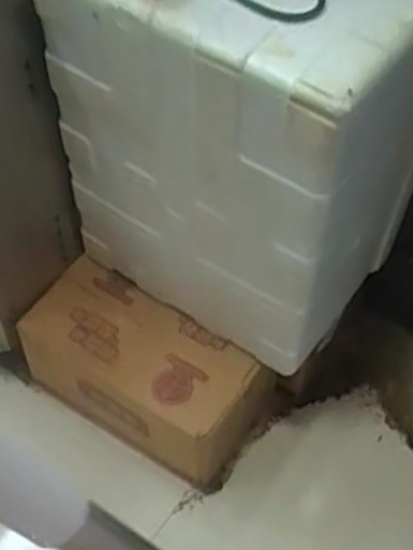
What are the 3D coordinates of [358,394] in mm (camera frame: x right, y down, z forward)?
(306, 240, 1568)

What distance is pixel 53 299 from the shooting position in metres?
1.411

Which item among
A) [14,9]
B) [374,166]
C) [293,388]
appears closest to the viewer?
[14,9]

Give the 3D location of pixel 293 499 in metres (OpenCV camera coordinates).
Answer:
(0.164, 0.424, 1.465)

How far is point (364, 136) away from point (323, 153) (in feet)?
0.279

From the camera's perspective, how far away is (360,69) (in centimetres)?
86.9

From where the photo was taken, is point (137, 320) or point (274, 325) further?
point (137, 320)

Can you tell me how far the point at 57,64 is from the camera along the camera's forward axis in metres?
1.081

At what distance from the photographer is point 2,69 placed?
3.372 feet

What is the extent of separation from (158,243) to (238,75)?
0.445 meters

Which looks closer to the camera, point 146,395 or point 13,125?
point 13,125

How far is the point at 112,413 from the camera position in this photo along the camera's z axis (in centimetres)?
138.3

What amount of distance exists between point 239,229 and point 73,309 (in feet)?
1.348

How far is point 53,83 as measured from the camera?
1.129m

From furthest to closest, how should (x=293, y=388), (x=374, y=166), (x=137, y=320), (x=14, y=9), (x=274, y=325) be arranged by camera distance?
(x=293, y=388) > (x=137, y=320) > (x=274, y=325) > (x=374, y=166) > (x=14, y=9)

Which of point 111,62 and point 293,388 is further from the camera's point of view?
point 293,388

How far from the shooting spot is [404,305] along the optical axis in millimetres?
1591

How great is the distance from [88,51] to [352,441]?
89.9 centimetres

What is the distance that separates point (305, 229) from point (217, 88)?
0.690ft

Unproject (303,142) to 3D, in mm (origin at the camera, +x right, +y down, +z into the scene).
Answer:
(108, -148, 892)

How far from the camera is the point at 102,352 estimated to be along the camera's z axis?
134.3cm

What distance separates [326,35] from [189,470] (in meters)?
0.840

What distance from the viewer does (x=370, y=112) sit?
0.897 m
